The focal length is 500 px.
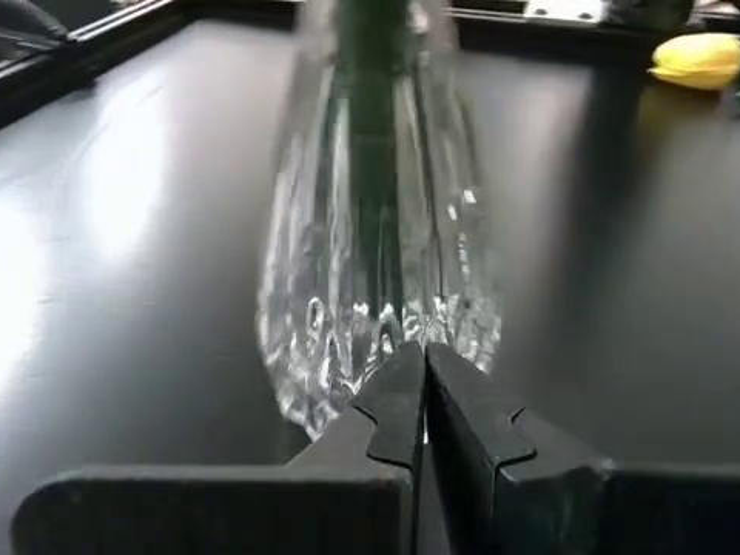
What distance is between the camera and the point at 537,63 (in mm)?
335

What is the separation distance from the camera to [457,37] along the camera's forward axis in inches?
14.59

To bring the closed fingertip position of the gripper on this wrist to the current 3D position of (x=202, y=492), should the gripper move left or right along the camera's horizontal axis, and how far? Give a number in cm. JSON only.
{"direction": "left", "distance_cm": 2.4}

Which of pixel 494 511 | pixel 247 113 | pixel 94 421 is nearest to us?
pixel 494 511

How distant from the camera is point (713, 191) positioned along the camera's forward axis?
0.22 metres

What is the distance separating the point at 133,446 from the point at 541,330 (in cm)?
13.1

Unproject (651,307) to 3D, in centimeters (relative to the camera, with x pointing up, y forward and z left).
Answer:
(-1.1, 17.4, -10.0)

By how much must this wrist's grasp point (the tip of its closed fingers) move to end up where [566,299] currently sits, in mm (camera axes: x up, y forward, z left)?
(12, 69, -58)

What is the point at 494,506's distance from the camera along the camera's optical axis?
0.06 metres

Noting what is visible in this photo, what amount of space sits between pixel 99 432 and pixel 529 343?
0.441 ft

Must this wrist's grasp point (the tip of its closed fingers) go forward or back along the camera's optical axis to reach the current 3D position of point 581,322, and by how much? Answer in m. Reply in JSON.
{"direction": "forward", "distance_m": 0.060}

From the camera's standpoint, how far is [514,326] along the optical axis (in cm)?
17.0

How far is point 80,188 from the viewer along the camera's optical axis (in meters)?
0.24

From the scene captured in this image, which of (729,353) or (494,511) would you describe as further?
(729,353)

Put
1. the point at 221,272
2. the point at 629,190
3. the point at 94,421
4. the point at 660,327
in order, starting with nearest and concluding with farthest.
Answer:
the point at 94,421
the point at 660,327
the point at 221,272
the point at 629,190

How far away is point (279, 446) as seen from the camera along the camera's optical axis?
0.458 ft

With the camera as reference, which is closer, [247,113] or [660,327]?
[660,327]

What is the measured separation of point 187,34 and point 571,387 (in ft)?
1.28

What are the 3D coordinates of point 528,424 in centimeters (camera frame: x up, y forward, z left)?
(-2.0, 6.8, -2.2)

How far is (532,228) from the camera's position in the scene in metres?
0.21

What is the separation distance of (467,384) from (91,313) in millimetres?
151

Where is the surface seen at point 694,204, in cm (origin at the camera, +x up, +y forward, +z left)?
(3.3, 21.8, -14.5)

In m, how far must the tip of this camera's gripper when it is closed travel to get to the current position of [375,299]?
0.03

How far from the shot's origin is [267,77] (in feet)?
1.07

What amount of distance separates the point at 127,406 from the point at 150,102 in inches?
8.74

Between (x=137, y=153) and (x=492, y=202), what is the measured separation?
0.18 metres

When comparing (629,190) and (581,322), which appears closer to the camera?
(581,322)
